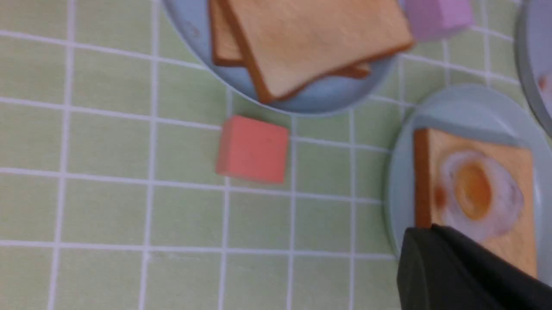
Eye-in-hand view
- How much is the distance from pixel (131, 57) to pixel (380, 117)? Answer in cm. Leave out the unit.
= 19.0
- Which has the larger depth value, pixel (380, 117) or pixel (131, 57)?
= pixel (380, 117)
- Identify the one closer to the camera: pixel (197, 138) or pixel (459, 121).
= pixel (197, 138)
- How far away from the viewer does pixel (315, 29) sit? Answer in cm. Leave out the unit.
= 24.5
